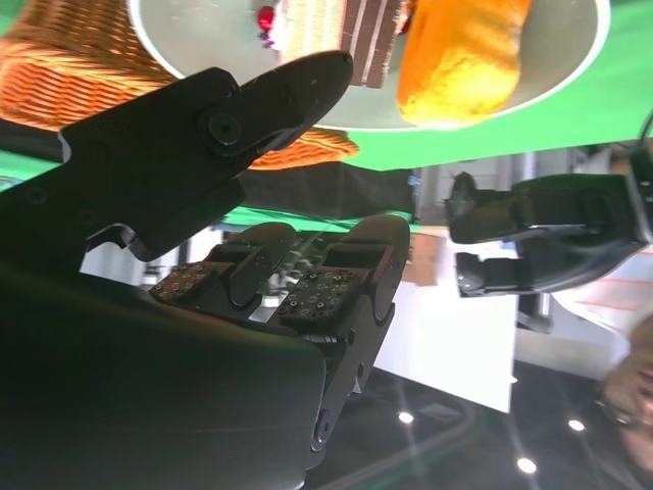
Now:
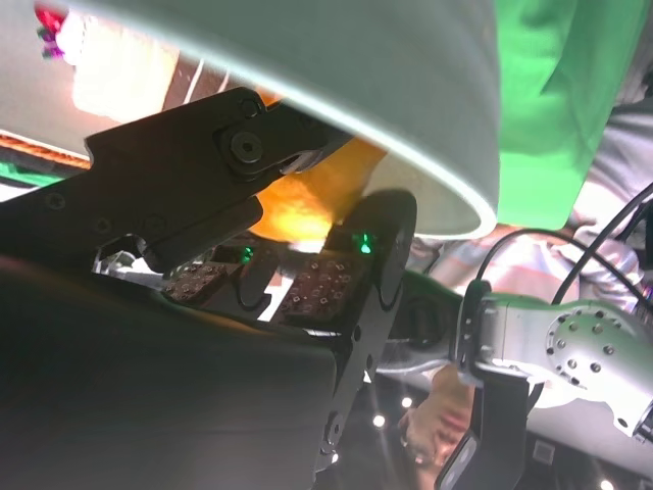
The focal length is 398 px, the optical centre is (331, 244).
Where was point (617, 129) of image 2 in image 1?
out of view
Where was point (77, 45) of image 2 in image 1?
[280, 28]
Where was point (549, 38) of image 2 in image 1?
out of view
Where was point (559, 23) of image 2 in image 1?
out of view
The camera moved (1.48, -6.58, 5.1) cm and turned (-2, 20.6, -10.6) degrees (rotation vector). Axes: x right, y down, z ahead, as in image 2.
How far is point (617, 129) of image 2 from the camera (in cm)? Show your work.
In image 1: out of view, so can't triangulate
Estimated depth ≈ 70.5 cm
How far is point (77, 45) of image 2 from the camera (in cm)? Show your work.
In image 1: (280, 28)
Lens distortion: small
Corrected for the turn = (280, 28) rotated by (2, -20.6, 10.6) degrees = (168, -34)
Disparity in x = 168 − 77 = 91 px
Pixels from centre = 168 − 331 = -163 px
Depth = (focal length × move right − pixels from centre × move ahead) / disparity = (398 × 1.48 − (-163) × 5.1) / 91 = (589.04 − (-831.3)) / 91 = 1420.34 / 91 = 15.6 cm
